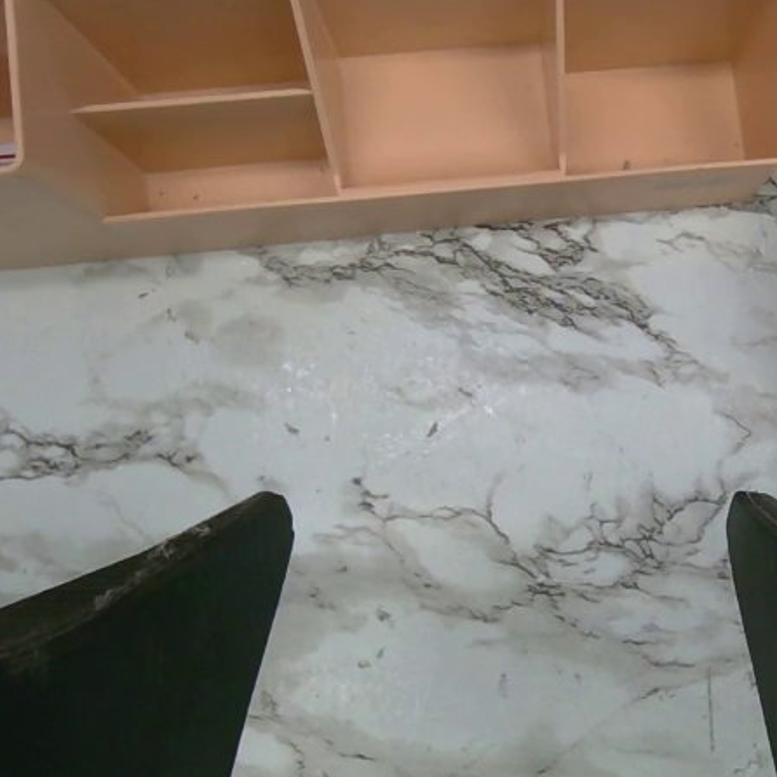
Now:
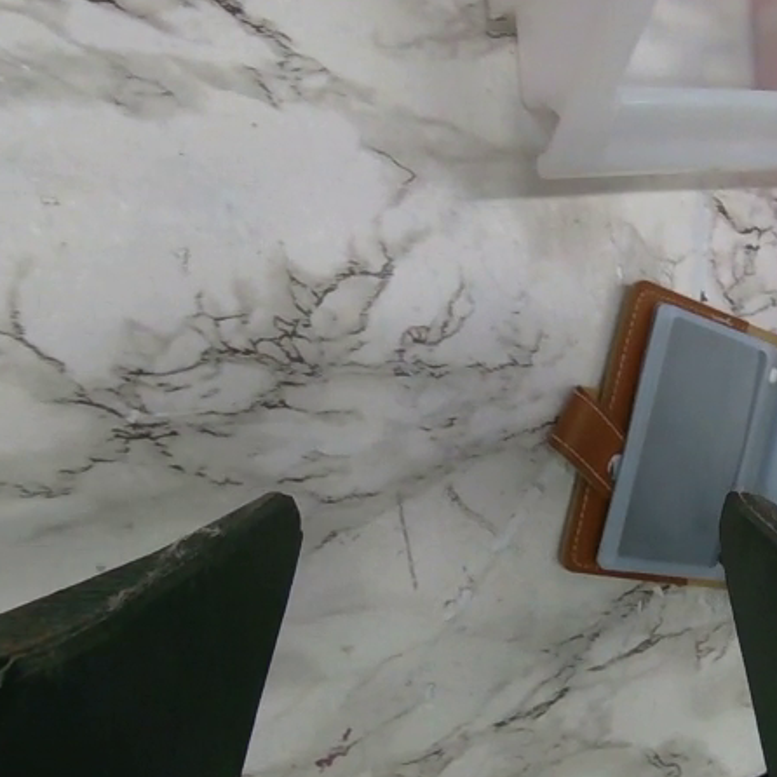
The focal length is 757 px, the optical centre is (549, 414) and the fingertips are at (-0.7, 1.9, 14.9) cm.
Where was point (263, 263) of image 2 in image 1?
[637, 487]
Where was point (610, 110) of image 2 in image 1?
out of view
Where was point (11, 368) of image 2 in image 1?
[481, 537]
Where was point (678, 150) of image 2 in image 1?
out of view
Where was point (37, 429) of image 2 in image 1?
[487, 577]
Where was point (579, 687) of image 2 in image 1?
out of view
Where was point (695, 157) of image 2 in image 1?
out of view
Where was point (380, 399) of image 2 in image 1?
[705, 594]
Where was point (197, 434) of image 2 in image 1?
[577, 597]
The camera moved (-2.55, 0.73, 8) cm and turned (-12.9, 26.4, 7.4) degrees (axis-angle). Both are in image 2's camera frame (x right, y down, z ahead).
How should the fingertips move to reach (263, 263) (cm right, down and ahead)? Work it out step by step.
Same point in image 1: (637, 487)
Lens distortion: small
Corrected for the turn = (637, 487) rotated by (12.9, -26.4, -7.4) degrees = (274, 324)
Parallax in y = 324 - 263 = 61 px
Pixels from centre = 324 - 414 = -90 px
Depth = (focal length * move down - pixels from centre * move ahead) / parallax = (757 * 0.73 - (-90) * 8) / 61 = (552.61 - (-720)) / 61 = 1272.61 / 61 = 20.9 cm
Right of the camera = (x - centre x) * depth / focal length = (263 - 549) * 20.9 / 757 = -7.9 cm
Down from the camera = (y - centre y) * depth / focal length = (263 - 414) * 20.9 / 757 = -4.2 cm
Offset = (right, down, depth) - fingertips = (-7.9, -4.2, 20.9) - (-0.7, 1.9, 14.9) = (-7.2, -6.1, 6.0) cm
Between the fingers? no
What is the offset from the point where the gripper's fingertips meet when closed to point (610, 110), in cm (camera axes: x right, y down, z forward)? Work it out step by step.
Same point in image 1: out of view, so can't triangulate
Estimated depth: about 20.2 cm
Right of the camera = (x - centre x) * depth / focal length = (610 - 549) * 20.2 / 757 = 1.6 cm
Down from the camera = (y - centre y) * depth / focal length = (110 - 414) * 20.2 / 757 = -8.1 cm
Offset = (right, down, depth) - fingertips = (1.6, -8.1, 20.2) - (-0.7, 1.9, 14.9) = (2.3, -10.0, 5.3) cm
Between the fingers? no
